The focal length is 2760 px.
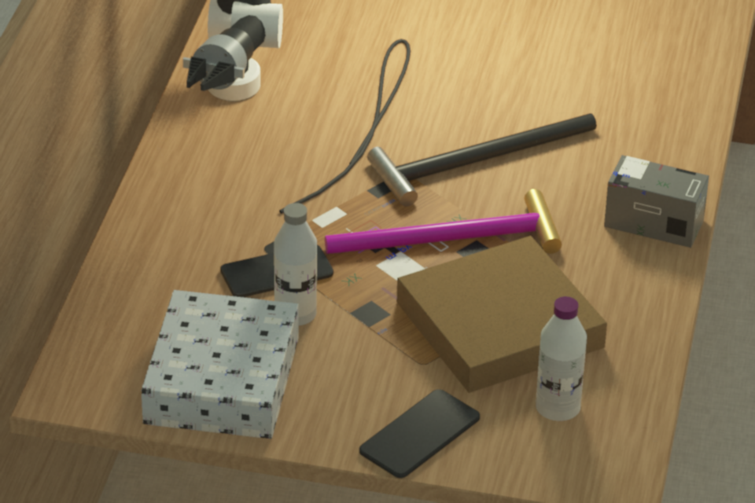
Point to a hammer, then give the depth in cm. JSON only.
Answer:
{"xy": [457, 230], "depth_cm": 375.4}

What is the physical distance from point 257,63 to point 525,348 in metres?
0.738

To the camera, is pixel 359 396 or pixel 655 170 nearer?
pixel 359 396

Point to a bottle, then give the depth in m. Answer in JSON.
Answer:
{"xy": [561, 362], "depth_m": 3.431}

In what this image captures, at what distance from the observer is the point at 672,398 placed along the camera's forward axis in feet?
11.583

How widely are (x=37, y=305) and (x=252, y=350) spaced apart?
1.337ft

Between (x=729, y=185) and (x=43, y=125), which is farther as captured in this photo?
(x=729, y=185)

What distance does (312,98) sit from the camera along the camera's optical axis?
4021mm

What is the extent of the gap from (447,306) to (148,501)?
87.1 cm

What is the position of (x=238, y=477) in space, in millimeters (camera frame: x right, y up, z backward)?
(-217, -354, -4318)

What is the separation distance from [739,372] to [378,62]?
878mm

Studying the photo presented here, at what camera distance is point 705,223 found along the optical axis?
12.502 ft

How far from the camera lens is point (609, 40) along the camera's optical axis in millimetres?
4151

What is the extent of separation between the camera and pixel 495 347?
139.06 inches

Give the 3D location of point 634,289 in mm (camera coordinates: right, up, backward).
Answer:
(344, -51, -3697)

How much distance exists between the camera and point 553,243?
3741 millimetres

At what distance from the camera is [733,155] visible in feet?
16.375

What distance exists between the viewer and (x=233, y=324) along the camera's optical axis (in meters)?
3.535

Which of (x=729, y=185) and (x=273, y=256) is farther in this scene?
(x=729, y=185)
